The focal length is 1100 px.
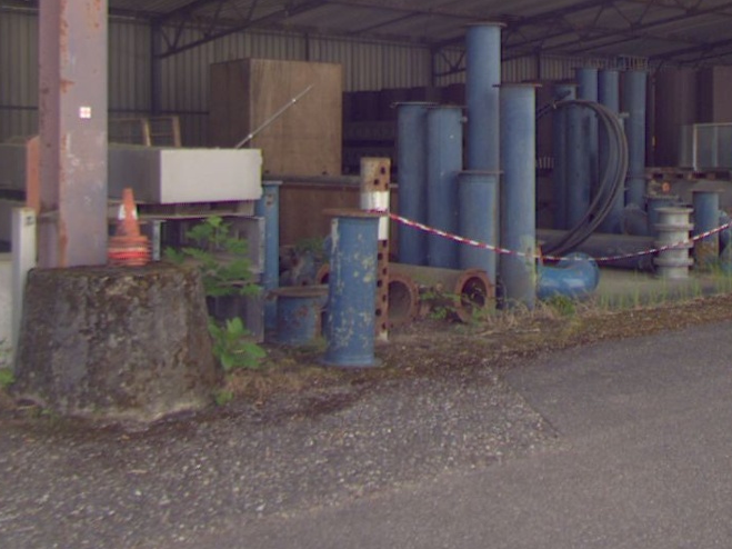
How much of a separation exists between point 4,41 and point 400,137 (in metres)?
13.1

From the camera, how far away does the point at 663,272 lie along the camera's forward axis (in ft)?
39.8

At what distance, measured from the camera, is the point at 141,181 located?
7.80m

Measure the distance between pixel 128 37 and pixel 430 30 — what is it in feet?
25.0

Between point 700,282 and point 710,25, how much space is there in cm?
1927

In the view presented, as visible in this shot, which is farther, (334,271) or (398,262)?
(398,262)

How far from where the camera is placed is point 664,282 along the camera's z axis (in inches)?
429

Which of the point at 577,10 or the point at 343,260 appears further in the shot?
the point at 577,10

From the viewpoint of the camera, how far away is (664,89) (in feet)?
57.0

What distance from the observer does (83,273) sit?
6051 mm

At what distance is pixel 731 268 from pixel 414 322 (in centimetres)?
484

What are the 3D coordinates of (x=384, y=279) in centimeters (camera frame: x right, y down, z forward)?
(15, 3, 820)

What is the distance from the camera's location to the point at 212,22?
23289 mm

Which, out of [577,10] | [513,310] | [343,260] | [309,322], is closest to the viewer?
[343,260]

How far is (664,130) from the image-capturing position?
17392 millimetres

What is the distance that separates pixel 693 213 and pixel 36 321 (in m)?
8.76

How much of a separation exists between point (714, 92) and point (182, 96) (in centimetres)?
1133

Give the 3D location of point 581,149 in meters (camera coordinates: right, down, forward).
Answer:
(2.83, -1.57, 14.23)

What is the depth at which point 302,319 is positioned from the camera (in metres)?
8.03

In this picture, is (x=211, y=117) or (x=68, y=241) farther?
(x=211, y=117)

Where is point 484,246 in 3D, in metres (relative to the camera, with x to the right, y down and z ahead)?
(1.02, -0.24, 9.41)

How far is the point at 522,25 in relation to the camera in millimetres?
26266

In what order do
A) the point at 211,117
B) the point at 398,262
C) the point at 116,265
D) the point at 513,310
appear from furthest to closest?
the point at 211,117, the point at 398,262, the point at 513,310, the point at 116,265
